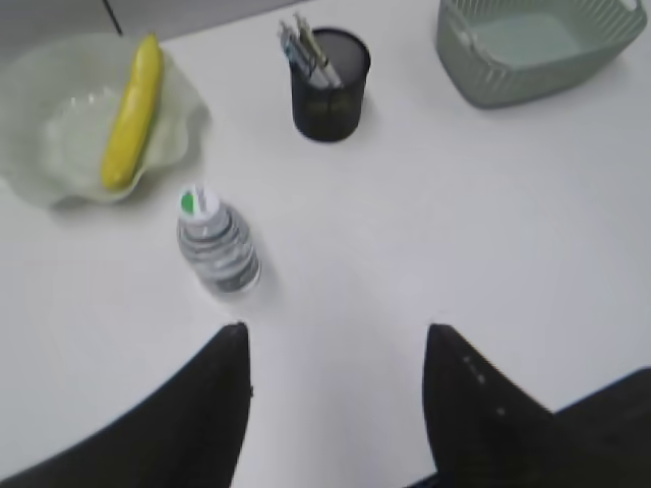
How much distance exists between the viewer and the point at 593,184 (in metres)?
0.555

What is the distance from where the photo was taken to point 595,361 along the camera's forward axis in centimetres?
48.0

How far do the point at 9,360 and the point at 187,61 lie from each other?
371mm

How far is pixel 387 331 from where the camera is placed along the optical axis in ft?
1.584

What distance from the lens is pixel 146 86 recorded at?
522 millimetres

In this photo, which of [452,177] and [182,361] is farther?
[452,177]

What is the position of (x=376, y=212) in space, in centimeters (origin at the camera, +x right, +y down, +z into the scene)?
(5.5, -1.3, 53.2)

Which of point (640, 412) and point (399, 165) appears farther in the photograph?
point (399, 165)

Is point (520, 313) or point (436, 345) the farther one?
point (520, 313)

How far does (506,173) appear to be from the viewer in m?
0.556

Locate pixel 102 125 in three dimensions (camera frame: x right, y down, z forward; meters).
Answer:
(-0.250, -0.111, 0.564)

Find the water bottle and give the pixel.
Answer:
[218,244]

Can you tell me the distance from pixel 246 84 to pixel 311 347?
0.315 metres

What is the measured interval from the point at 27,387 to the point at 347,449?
0.290 m

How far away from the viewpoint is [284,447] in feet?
1.444

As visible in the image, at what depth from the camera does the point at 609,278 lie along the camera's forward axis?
1.684ft

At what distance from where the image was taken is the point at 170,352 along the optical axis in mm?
468

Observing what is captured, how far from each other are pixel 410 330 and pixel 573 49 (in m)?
0.416
